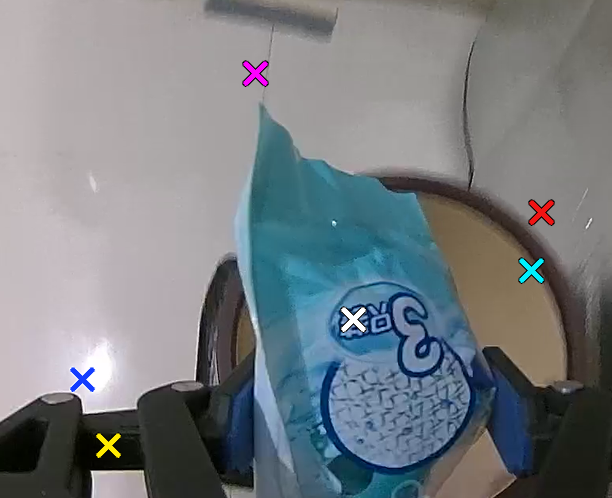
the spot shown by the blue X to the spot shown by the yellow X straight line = 811 mm.
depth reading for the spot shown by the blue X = 831 mm.
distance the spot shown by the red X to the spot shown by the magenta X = 580 mm.
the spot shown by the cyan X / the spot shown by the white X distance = 328 mm.
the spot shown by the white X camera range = 112 mm.
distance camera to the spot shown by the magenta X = 1015 mm.
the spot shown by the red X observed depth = 656 mm.
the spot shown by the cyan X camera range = 404 mm.
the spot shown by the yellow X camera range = 96 mm.
